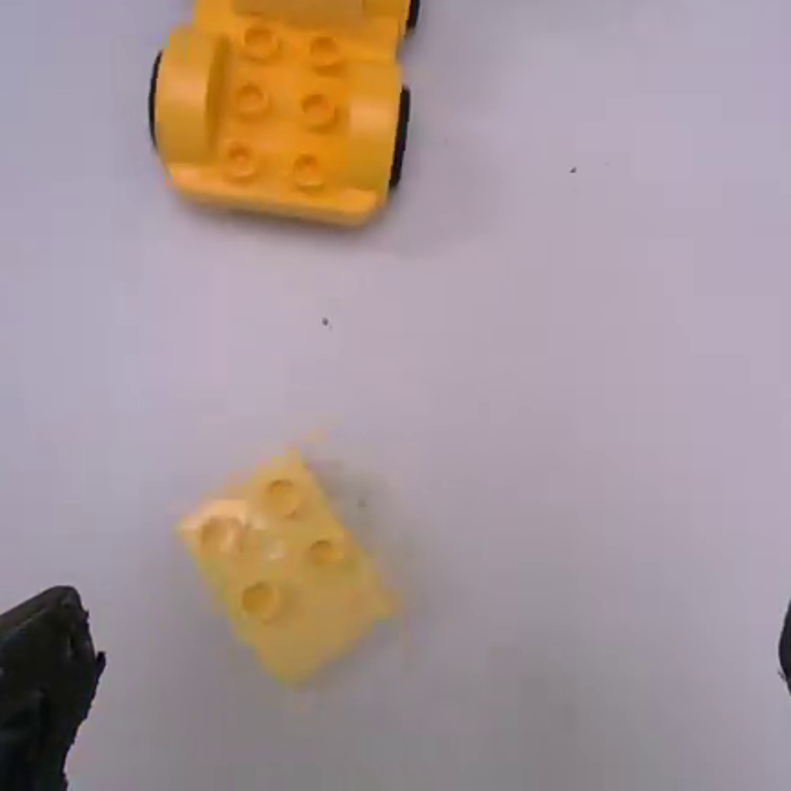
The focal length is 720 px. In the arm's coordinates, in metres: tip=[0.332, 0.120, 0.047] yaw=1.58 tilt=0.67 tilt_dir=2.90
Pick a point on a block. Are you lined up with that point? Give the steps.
Block: pixel (299, 590)
Going straight down, the gripper lands at: (379, 572)
Offset right in the image ≈ -0.018 m
Offset up in the image ≈ -0.003 m
Image right, in the arm's axes = (cos(yaw), sin(yaw)) = (cos(1.58), sin(1.58)) = (-0.009, 1.000)
Image up, in the arm's axes = (-sin(yaw), cos(yaw)) = (-1.000, -0.009)
Move = offset right · image right + offset up · image up = -0.018 · (-0.009, 1.000) + (-0.003) · (-1.000, -0.009) = (0.003, -0.018) m
Target = tip + move = (0.332, 0.120) + (0.003, -0.018) = (0.335, 0.102) m
Distance to move = √(0.003² + (-0.018)²) = 0.018 m
Lined up (within 0.02 m)? 0.018 < 0.02, so yes
